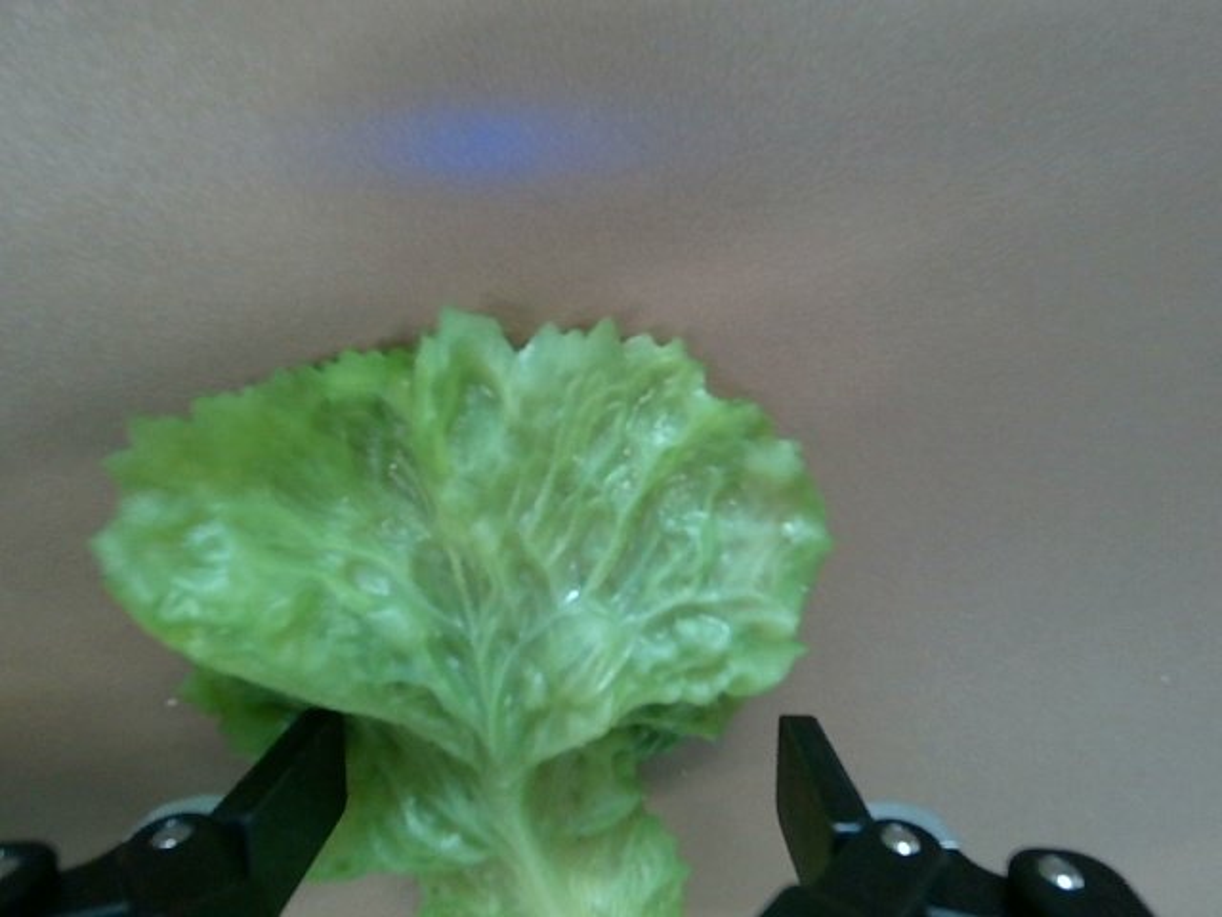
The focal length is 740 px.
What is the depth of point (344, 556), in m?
0.11
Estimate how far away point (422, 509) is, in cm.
11.7
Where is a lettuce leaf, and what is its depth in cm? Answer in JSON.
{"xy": [480, 575], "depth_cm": 11.9}
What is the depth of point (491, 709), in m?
0.12
